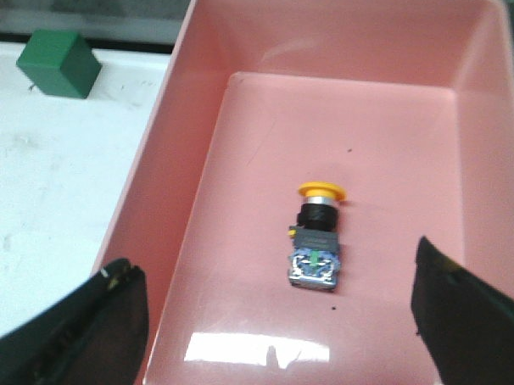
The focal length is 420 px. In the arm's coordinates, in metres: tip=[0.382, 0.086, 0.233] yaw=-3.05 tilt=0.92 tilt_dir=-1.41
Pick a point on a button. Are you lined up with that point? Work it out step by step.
Button: at (317, 231)
Going straight down, the gripper lands at: (308, 373)
Gap right in the image: about 0.013 m
Gap up in the image: about 0.089 m
Image right, in the arm's axes = (cos(yaw), sin(yaw)) = (cos(-3.05), sin(-3.05)) = (-0.996, -0.091)
Image up, in the arm's axes = (-sin(yaw), cos(yaw)) = (0.091, -0.996)
Move = gap right * image right + gap up * image up = 0.013 * (-0.996, -0.091) + 0.089 * (0.091, -0.996) = (-0.005, -0.090) m
New position = tip + move = (0.382, 0.086) + (-0.005, -0.090) = (0.377, -0.004) m
Distance to move = sqrt((-0.005)^2 + (-0.090)^2) = 0.090 m
Lined up (within 0.02 m)? 0.090 >= 0.02, so no
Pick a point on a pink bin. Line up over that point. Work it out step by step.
Pink bin: at (170, 174)
Going straight down, the gripper lands at: (308, 373)
Gap right in the image: about -0.092 m
Gap up in the image: about 0.128 m
Image right, in the arm's axes = (cos(yaw), sin(yaw)) = (cos(-3.05), sin(-3.05)) = (-0.996, -0.091)
Image up, in the arm's axes = (-sin(yaw), cos(yaw)) = (0.091, -0.996)
Move = gap right * image right + gap up * image up = -0.092 * (-0.996, -0.091) + 0.128 * (0.091, -0.996) = (0.103, -0.119) m
New position = tip + move = (0.382, 0.086) + (0.103, -0.119) = (0.485, -0.033) m
Distance to move = sqrt(0.103^2 + (-0.119)^2) = 0.157 m
Lined up before the move (within 0.02 m)? 0.157 >= 0.02, so no
